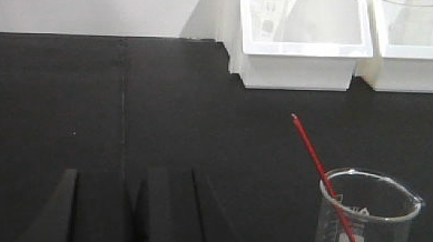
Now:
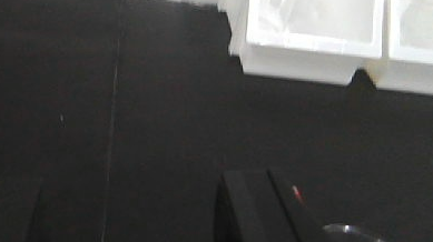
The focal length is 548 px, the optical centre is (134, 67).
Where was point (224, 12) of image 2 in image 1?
[221, 43]
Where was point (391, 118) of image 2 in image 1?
[392, 113]
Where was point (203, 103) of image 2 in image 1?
[208, 113]
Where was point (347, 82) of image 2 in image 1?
[346, 88]
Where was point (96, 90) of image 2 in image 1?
[104, 110]
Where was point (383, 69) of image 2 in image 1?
[378, 71]
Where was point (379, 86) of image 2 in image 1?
[376, 88]
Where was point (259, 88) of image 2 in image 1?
[262, 98]
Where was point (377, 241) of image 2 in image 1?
[384, 185]
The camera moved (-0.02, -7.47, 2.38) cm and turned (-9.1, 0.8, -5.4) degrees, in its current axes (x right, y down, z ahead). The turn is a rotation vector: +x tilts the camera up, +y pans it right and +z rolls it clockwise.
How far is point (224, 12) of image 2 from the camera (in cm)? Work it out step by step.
In image 1: (221, 43)
Lens distortion: small
Corrected for the turn = (221, 43) rotated by (9.1, -0.8, 5.4) degrees = (221, -37)
Disparity in y = -37 - 12 = -49 px
Pixels from centre = -37 - 67 = -104 px
Depth = (focal length · move down - pixels from centre · move ahead) / disparity = (548 · (-7.47) - (-104) · 2.38) / (-49) = (-4093.56 - (-247.52)) / (-49) = -3846.04 / (-49) = 78.5 cm
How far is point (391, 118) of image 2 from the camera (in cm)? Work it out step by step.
In image 1: (392, 113)
Lens distortion: small
Corrected for the turn = (392, 113) rotated by (9.1, -0.8, 5.4) degrees = (380, 49)
Disparity in y = 49 - 118 = -69 px
Pixels from centre = 49 - 67 = -18 px
Depth = (focal length · move down - pixels from centre · move ahead) / disparity = (548 · (-7.47) - (-18) · 2.38) / (-69) = (-4093.56 - (-42.84)) / (-69) = -4050.72 / (-69) = 58.7 cm
